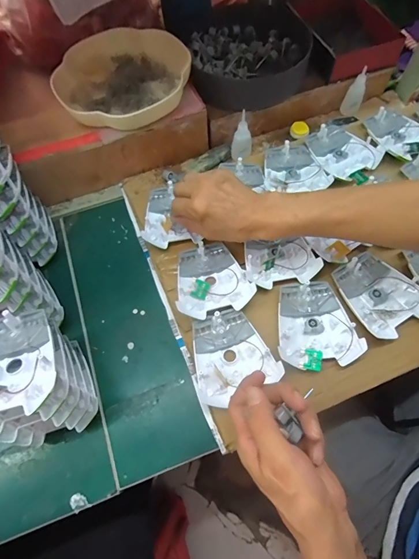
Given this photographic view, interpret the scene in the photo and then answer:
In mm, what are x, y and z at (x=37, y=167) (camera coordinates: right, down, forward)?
(-247, -161, 467)

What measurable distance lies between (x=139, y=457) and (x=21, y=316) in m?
0.207

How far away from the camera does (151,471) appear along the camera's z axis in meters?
0.365

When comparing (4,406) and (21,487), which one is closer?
(4,406)

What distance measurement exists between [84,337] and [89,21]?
48.8 cm

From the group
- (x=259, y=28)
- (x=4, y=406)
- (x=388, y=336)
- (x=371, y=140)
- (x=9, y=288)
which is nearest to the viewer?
(x=4, y=406)

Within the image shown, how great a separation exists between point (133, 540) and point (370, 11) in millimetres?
932

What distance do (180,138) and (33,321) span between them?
0.349 m

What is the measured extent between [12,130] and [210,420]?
1.625 feet

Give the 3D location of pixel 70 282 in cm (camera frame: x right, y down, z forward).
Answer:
(-20.4, 0.5, 47.8)

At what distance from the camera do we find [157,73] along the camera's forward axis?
0.510 meters

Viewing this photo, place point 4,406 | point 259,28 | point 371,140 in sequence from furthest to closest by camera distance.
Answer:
1. point 259,28
2. point 371,140
3. point 4,406

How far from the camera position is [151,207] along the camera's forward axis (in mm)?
501

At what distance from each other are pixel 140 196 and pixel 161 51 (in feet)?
0.726

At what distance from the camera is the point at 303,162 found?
1.741ft

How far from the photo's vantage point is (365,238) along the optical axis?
356 millimetres

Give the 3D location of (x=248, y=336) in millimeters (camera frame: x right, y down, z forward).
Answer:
(49, 72, 413)

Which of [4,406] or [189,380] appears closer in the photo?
[4,406]

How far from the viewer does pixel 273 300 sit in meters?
0.437

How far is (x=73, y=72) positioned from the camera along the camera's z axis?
49.7 cm

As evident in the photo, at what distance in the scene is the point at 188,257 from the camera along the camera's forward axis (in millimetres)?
467

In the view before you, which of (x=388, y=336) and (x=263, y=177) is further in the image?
(x=263, y=177)

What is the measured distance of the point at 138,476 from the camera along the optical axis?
0.365m
